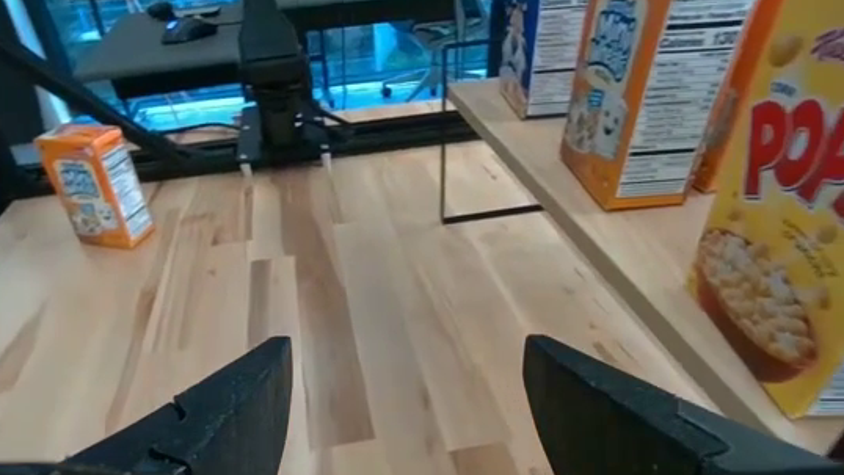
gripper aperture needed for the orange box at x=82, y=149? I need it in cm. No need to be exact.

roughly 8 cm

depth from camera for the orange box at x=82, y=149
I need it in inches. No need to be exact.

roughly 19 in

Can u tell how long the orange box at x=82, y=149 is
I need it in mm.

roughly 130 mm

